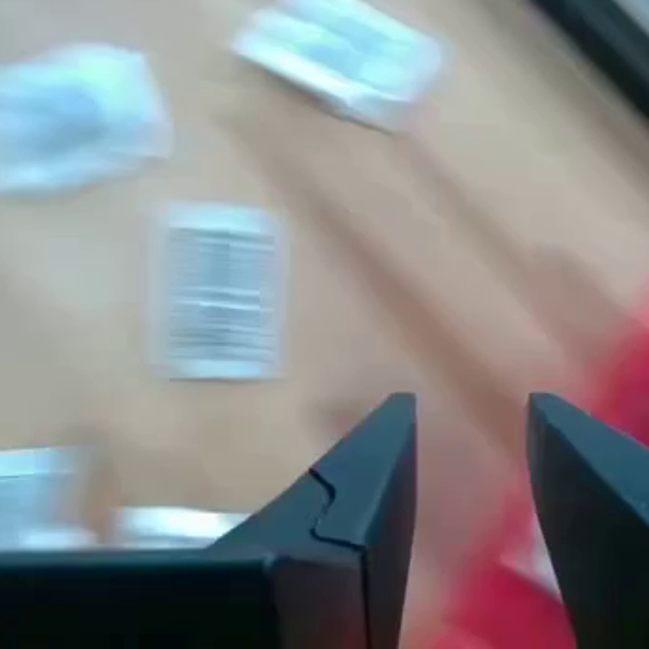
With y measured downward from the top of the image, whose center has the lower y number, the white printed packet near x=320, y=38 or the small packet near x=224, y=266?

the white printed packet

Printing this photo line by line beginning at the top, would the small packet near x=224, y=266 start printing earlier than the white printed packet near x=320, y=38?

no

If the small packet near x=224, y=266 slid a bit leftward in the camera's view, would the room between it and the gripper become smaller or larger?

larger

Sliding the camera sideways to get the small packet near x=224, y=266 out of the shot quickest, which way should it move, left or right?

right

